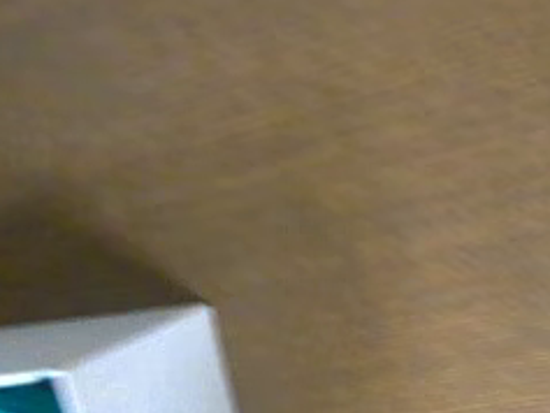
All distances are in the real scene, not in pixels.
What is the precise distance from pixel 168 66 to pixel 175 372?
0.13 m

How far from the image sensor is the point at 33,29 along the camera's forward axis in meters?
0.36

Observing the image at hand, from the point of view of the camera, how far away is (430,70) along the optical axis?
0.936 ft

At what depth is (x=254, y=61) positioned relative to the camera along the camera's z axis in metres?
0.32

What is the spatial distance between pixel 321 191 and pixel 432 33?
76 mm

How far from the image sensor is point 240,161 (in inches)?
12.86

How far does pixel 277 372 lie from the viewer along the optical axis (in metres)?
0.33

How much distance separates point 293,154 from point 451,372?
11.0 cm

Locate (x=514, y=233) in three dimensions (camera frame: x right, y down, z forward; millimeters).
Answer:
(91, 10, 278)

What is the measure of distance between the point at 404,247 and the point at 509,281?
4.4 centimetres

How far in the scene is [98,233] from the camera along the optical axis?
14.29 inches

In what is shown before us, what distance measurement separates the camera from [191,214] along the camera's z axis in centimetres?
34.1

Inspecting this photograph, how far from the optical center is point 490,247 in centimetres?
28.2

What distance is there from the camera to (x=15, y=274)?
38.8 cm

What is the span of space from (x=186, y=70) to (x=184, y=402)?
0.451 feet

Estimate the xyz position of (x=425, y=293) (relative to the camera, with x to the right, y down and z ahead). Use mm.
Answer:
(61, 35, 297)

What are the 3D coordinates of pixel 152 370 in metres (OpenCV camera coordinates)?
(-0.046, 0.064, 0.300)

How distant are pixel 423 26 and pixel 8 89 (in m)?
0.20

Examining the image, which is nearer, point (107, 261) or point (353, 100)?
point (353, 100)
